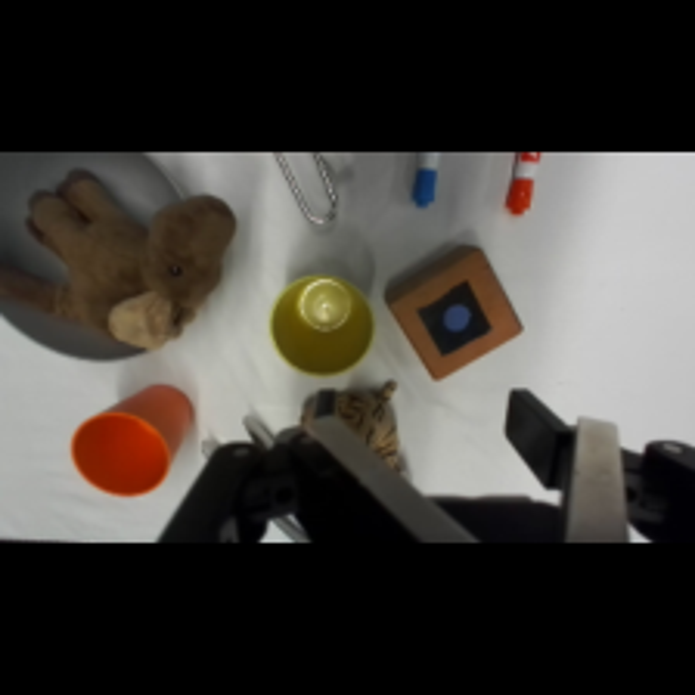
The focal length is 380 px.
The true width of the block is 3.4 inches.
